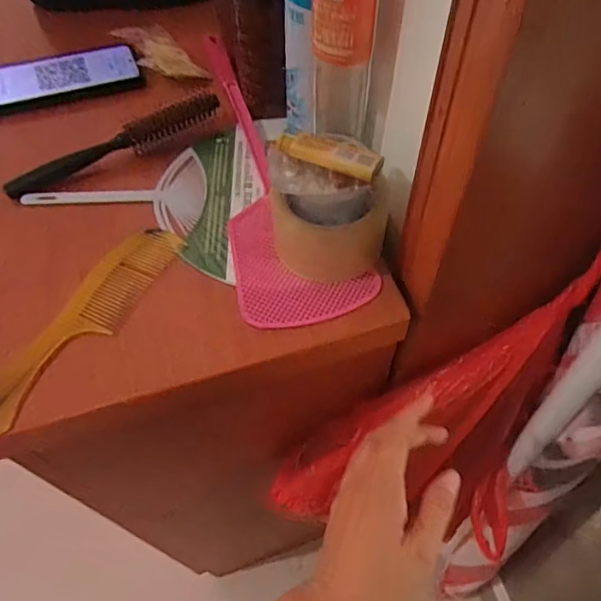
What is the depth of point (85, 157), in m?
0.481
